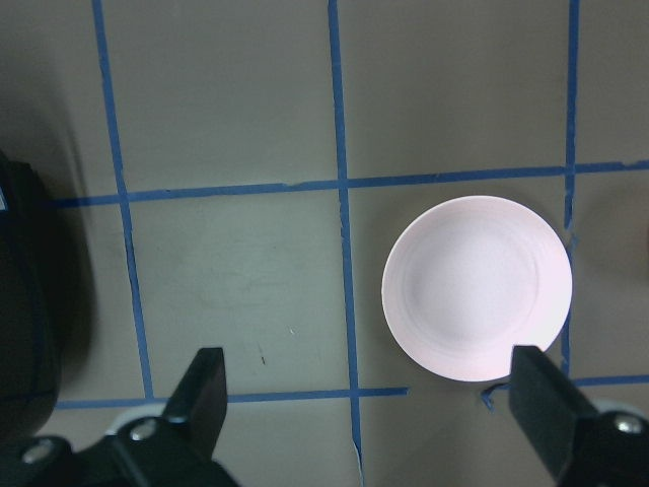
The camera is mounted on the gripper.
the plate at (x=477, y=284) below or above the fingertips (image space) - above
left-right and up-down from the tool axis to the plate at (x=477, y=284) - 5.4 inches right, then 3.2 inches down
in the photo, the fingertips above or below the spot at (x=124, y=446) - above
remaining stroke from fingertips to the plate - 13.9 inches
